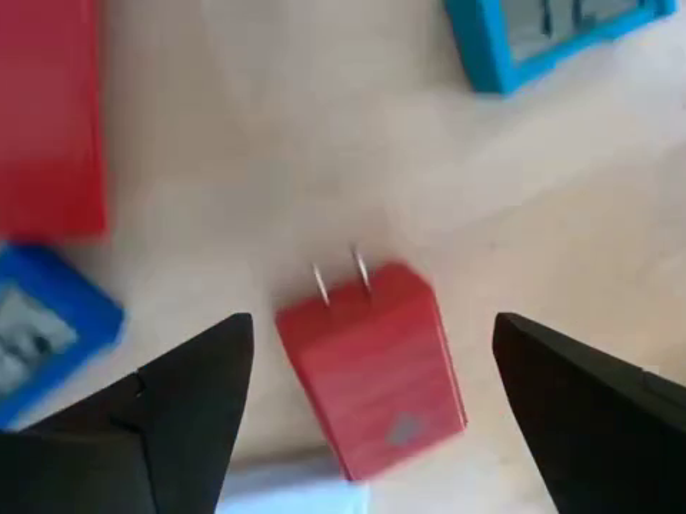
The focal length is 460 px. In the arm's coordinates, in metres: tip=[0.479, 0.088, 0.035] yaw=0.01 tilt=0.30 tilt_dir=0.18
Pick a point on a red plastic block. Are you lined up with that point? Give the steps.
Red plastic block: pixel (0, 56)
Where the gripper would land: (332, 277)
Error right in the picture ≈ -0.074 m
Error up in the picture ≈ 0.062 m
Picture right, in the arm's axes = (cos(yaw), sin(yaw)) = (cos(0.01), sin(0.01)) = (1.000, 0.010)
Picture up, in the arm's axes = (-sin(yaw), cos(yaw)) = (-0.010, 1.000)
Move = error right × picture right + error up × picture up = -0.074 × (1.000, 0.010) + 0.062 × (-0.010, 1.000) = (-0.075, 0.061) m
Goal = tip + move = (0.479, 0.088) + (-0.075, 0.061) = (0.404, 0.149) m
Distance to move = √((-0.075)² + 0.061²) = 0.097 m
Lined up (within 0.02 m)? 0.097 ≥ 0.02, so no
